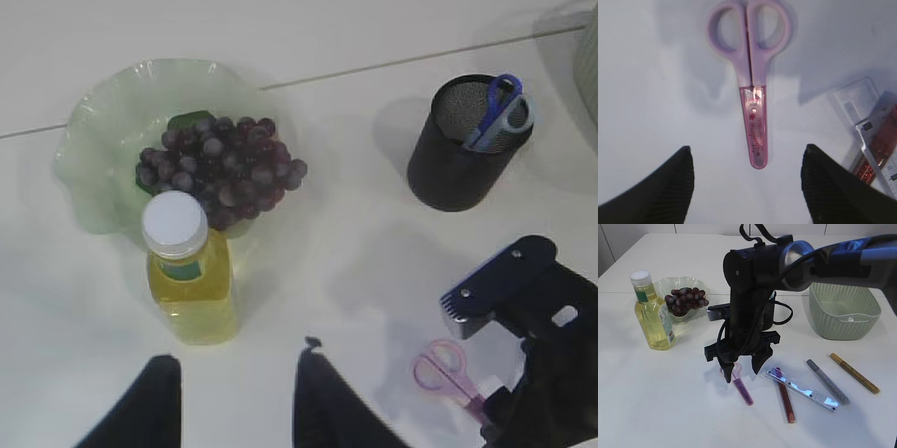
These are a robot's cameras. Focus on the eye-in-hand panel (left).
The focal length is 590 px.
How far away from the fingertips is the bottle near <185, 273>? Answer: ~28.4 cm.
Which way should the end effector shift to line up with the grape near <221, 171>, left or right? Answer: Left.
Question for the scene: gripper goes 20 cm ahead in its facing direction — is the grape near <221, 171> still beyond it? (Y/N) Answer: Y.
